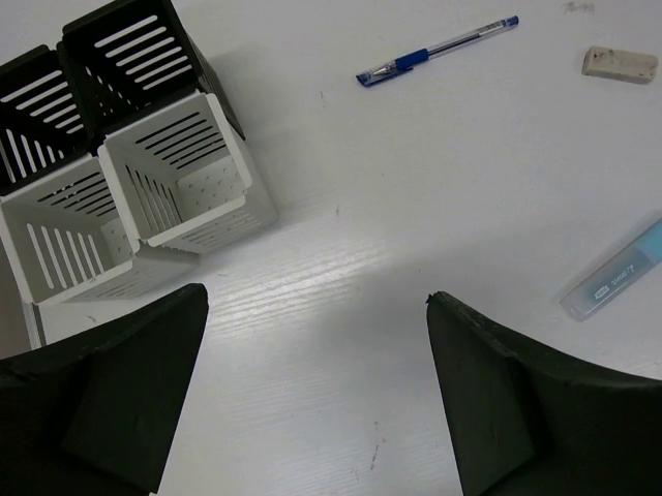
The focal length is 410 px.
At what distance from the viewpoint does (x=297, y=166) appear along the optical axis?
0.361 meters

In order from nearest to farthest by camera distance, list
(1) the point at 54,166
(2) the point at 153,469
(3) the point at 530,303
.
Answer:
(2) the point at 153,469 → (1) the point at 54,166 → (3) the point at 530,303

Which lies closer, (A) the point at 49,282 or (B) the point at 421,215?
(A) the point at 49,282

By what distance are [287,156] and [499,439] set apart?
0.313 m

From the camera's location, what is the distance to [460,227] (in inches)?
13.60

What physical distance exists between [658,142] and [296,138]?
30.7 cm

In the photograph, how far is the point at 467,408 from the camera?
0.345 feet

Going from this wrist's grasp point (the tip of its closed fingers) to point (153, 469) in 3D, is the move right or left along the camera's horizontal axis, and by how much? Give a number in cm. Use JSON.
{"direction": "left", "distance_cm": 4.2}

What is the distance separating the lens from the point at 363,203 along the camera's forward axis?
35.4cm

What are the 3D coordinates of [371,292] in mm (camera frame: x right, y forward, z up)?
(35, 347, -35)

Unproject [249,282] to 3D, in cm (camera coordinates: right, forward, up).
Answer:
(-7.1, 35.7, -2.7)

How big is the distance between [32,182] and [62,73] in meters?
0.085

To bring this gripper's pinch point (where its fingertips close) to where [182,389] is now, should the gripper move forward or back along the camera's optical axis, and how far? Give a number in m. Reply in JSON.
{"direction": "back", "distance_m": 0.022}

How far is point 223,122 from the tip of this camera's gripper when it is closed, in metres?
0.162

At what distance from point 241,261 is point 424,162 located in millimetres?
182

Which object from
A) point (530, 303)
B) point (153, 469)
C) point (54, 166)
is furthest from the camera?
point (530, 303)

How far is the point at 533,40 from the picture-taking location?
35.3 cm

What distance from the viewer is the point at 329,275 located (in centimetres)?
35.2

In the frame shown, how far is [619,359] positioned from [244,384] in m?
0.311

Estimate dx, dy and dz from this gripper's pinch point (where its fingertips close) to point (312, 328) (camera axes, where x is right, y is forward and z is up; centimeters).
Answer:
(-1.0, 20.0, -4.9)

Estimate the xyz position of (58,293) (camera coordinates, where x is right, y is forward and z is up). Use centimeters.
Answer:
(-17.6, 25.9, -2.7)

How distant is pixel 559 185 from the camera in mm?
341

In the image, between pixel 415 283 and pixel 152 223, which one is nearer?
pixel 152 223

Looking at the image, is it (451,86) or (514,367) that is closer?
(514,367)

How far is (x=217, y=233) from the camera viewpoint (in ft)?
1.009

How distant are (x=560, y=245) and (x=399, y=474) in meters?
0.233

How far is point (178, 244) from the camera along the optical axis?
0.283 metres
